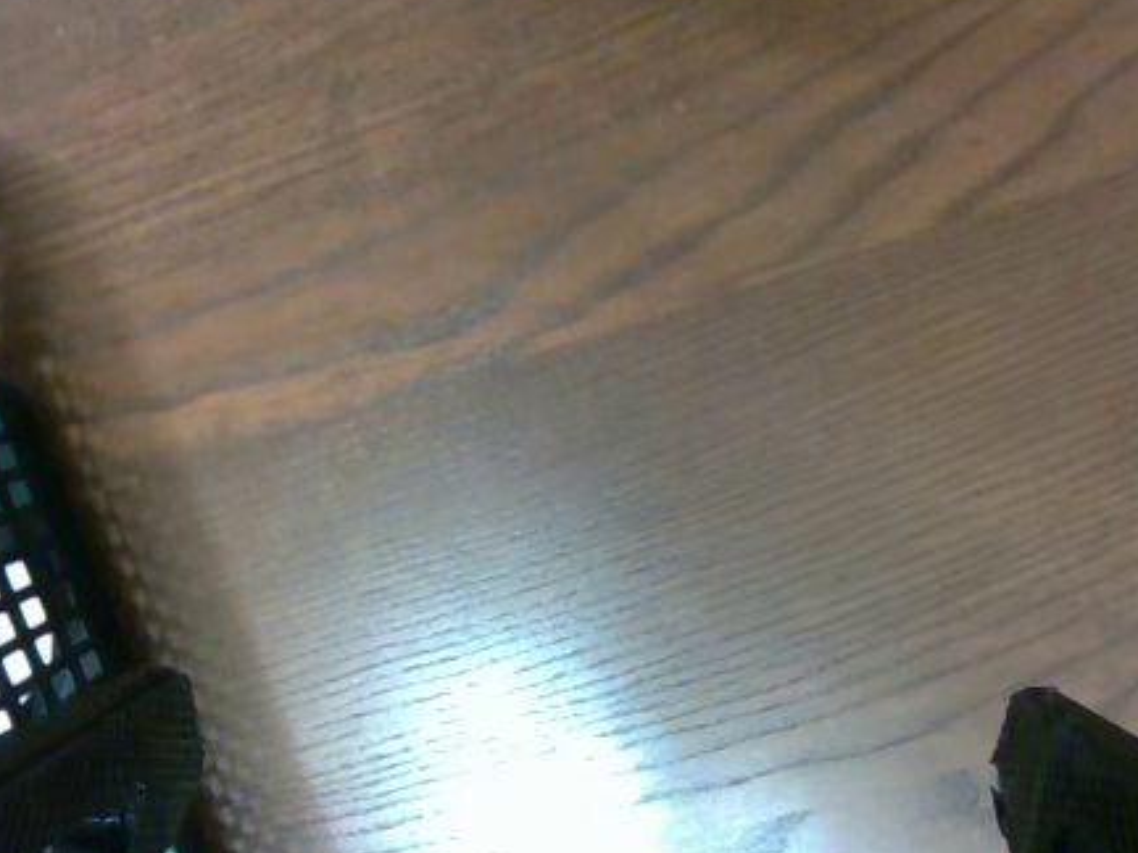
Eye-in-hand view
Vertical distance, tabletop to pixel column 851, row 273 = 0 millimetres
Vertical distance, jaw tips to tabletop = 192 millimetres
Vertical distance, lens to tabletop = 281 millimetres
